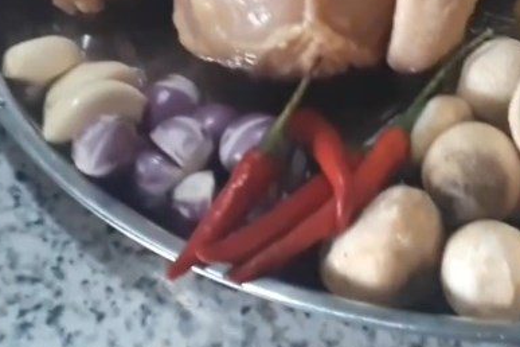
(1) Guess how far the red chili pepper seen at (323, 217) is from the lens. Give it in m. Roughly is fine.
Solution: 0.66 metres
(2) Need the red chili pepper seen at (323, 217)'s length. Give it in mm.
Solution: 114 millimetres
